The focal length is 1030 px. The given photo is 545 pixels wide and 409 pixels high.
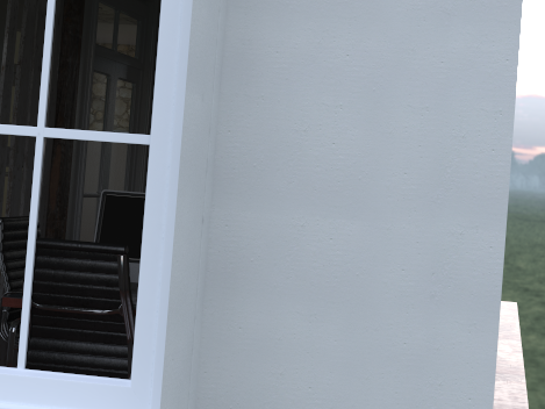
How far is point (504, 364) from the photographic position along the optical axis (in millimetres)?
8011

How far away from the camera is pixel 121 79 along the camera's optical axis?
7772 millimetres

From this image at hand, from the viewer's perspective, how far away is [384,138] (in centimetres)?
239

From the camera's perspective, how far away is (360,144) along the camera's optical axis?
7.88 ft

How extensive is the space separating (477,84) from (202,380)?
95 cm

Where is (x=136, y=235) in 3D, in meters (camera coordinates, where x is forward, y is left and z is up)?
(4.86, 0.62, -0.14)

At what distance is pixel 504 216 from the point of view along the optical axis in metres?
2.33

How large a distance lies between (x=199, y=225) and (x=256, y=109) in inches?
12.1

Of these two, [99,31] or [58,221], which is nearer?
[58,221]

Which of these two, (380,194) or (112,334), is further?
(112,334)

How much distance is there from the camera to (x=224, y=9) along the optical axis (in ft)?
8.05

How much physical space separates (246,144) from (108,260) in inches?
74.9

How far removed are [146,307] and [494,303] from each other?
79cm

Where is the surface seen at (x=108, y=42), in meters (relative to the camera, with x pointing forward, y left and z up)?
(7.49, 1.17, 1.16)

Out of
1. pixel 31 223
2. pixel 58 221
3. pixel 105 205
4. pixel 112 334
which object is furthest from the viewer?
pixel 58 221

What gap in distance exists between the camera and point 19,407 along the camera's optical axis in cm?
245

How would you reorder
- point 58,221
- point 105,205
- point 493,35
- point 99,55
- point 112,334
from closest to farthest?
point 493,35
point 112,334
point 105,205
point 58,221
point 99,55

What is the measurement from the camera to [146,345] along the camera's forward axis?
239 centimetres

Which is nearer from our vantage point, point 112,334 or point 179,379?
point 179,379

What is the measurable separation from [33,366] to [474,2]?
2.76 m

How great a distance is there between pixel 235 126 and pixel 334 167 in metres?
0.26

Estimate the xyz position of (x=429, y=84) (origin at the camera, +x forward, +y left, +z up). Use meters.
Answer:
(2.36, -0.36, 0.28)

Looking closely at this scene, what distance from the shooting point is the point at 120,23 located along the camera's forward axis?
25.2 ft
